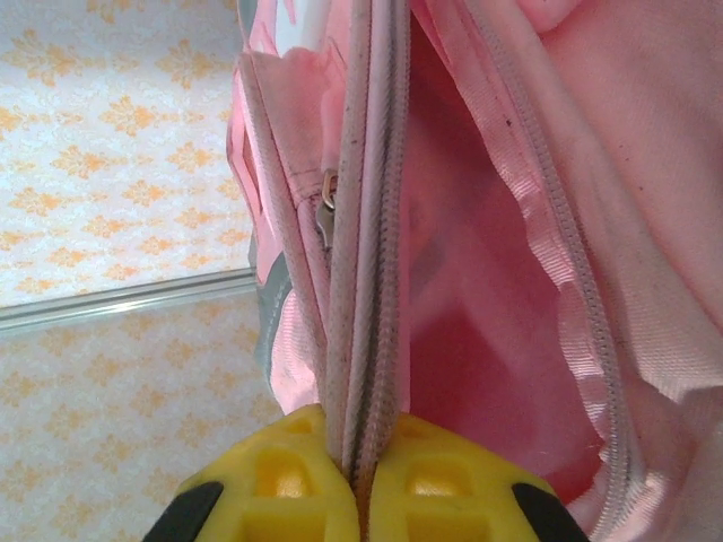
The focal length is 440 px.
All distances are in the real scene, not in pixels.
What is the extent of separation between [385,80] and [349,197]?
2.1cm

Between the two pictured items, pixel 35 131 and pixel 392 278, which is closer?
pixel 392 278

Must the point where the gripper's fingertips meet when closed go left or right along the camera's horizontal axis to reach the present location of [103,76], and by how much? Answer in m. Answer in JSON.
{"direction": "left", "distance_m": 0.259}

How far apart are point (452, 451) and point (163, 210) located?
2.179 ft

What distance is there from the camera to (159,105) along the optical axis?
0.483 m

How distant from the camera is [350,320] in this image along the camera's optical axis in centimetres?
7.6

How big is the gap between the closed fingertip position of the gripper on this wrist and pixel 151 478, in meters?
0.771

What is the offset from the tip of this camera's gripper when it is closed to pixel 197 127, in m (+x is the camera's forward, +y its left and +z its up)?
(0.434, 0.203, 0.204)

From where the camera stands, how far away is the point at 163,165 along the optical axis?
566 millimetres

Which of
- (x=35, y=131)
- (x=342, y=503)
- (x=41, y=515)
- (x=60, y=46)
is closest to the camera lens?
(x=342, y=503)

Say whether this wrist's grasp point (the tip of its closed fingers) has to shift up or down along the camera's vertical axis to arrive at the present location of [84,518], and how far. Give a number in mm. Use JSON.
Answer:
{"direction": "down", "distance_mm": 345}

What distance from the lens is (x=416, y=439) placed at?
0.251ft

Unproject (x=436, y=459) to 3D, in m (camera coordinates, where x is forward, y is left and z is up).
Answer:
(0.071, -0.011, -0.031)

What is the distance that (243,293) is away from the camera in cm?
89.5

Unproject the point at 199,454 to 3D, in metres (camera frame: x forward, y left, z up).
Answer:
(0.744, 0.283, -0.318)

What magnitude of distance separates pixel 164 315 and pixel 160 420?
0.629 feet

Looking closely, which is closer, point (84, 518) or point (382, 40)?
point (382, 40)

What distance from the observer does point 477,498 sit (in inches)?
2.38

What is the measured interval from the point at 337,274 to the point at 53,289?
2.763 ft

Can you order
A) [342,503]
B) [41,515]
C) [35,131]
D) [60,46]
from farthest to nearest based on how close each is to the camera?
[41,515] > [35,131] > [60,46] > [342,503]

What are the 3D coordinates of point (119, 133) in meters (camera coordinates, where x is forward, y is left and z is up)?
(0.499, 0.281, 0.152)

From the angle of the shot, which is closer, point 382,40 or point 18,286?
point 382,40

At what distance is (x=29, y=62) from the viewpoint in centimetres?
39.7

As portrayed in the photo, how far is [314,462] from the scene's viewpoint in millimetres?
70

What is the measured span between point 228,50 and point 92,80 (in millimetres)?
137

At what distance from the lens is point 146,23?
39.8cm
